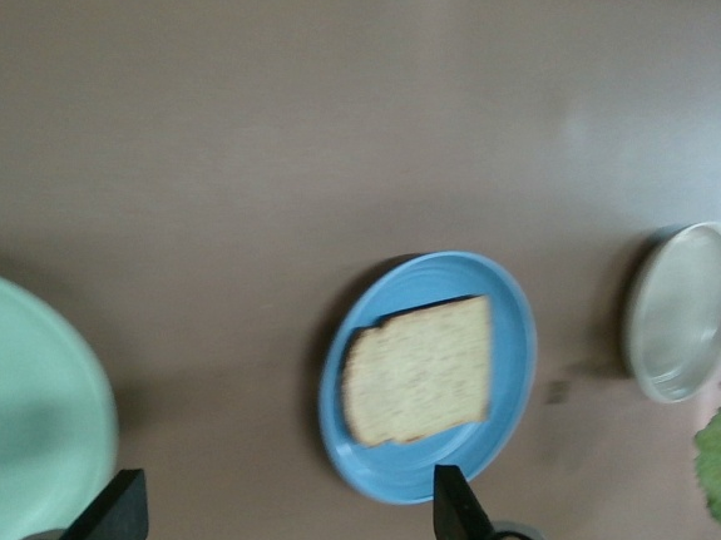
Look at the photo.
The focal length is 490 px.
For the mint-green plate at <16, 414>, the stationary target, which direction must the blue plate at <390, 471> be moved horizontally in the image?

Left

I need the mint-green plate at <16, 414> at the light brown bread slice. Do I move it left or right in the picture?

Right

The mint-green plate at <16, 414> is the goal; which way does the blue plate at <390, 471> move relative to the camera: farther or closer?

Closer

